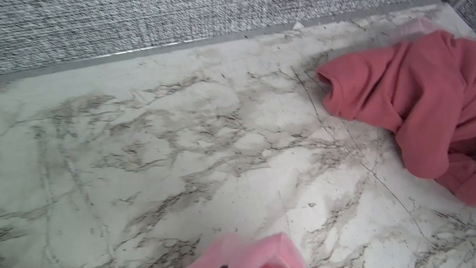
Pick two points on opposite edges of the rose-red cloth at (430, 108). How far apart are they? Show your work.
Actual size ≈ 18.2 cm
Endpoints: (416, 40), (448, 188)
Size in pixels = √((448 - 416)² + (188 - 40)²) = 151 px
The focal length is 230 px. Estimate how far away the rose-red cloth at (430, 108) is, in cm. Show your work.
Distance from the camera = focal length × actual size / size in pixels = 230 × 18.2 / 151 = 27.7 cm
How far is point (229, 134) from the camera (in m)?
0.321
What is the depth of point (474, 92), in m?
0.261
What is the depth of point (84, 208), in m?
0.269
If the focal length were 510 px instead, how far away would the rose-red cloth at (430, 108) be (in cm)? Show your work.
Distance from the camera = focal length × actual size / size in pixels = 510 × 18.2 / 151 = 61.5 cm
